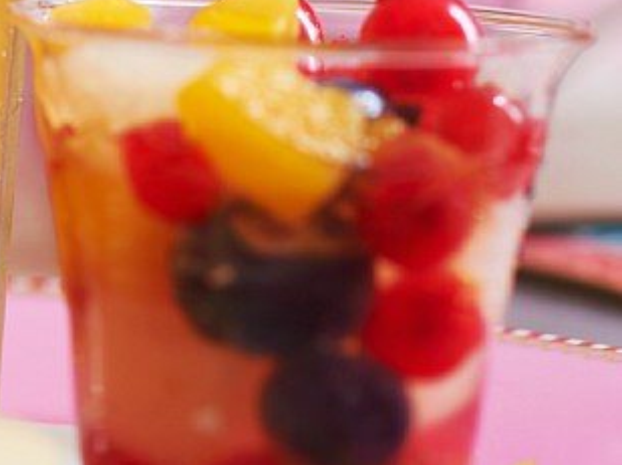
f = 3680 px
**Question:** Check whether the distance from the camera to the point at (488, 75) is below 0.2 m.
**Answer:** no

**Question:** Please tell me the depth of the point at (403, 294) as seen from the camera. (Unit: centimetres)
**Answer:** 33.8 cm

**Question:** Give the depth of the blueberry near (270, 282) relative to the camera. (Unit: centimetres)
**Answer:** 33.7 cm

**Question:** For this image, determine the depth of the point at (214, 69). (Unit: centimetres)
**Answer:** 33.8 cm

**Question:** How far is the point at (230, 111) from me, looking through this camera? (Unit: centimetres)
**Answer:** 33.7 cm

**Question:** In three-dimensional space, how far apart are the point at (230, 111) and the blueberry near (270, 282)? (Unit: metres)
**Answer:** 0.016 m

